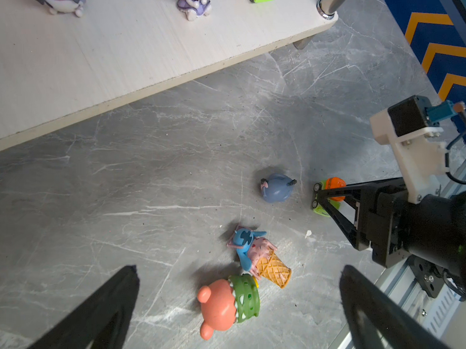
How far ahead of the fingertips is the ice-cream cone, measured along the gripper's pointing direction (cm)?

9.4

Side offset from my fingertips to the ice-cream cone (cm)? Positive means right.

+3.9

